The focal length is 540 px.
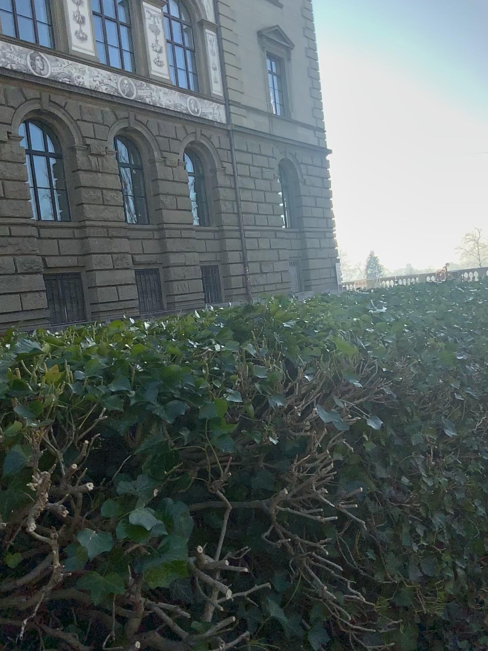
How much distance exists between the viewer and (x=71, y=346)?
110 centimetres

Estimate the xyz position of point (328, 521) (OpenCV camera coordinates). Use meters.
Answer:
(0.22, 0.52, 1.39)

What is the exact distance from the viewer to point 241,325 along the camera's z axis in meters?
1.55

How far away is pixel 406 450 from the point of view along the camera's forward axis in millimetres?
1716

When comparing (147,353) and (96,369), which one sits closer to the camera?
(96,369)

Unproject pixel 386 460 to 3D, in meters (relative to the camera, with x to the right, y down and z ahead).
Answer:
(0.44, 0.44, 1.67)

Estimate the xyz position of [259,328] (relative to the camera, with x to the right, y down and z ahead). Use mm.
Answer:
(47, 28, 1546)

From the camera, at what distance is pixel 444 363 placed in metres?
2.04

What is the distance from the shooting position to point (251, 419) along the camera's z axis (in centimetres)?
125

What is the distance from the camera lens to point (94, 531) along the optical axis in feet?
3.01

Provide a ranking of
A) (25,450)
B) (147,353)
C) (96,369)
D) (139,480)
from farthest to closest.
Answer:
1. (147,353)
2. (96,369)
3. (139,480)
4. (25,450)

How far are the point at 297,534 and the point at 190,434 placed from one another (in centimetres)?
53

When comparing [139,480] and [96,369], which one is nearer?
[139,480]

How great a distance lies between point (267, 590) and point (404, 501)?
2.13ft

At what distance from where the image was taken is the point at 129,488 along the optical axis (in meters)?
0.88

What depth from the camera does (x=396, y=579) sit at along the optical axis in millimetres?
1564

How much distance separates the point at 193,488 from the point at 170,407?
0.33 m

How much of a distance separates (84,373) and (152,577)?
0.37 m

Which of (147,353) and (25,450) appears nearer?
(25,450)

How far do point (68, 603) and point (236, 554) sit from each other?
1.63 ft

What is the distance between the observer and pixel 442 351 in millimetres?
2088

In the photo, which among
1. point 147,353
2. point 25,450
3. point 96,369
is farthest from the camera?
point 147,353

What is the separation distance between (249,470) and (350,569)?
1.42 feet
